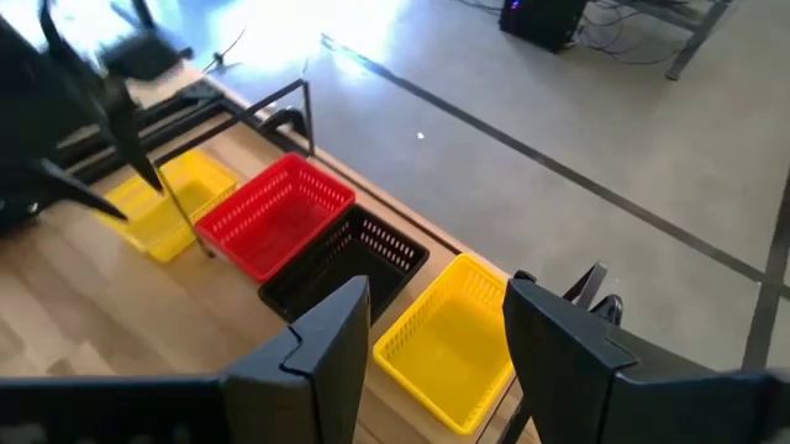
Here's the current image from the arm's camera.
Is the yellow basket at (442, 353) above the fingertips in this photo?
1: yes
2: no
2
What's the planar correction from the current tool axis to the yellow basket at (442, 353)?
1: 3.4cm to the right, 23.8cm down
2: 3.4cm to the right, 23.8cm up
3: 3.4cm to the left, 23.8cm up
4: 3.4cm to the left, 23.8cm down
1
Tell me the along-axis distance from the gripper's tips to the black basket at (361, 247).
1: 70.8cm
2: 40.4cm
2
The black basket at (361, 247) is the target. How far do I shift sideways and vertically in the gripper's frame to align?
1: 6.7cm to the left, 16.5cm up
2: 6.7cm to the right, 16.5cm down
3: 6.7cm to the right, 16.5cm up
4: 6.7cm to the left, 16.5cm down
4
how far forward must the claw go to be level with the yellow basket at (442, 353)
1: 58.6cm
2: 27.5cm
2
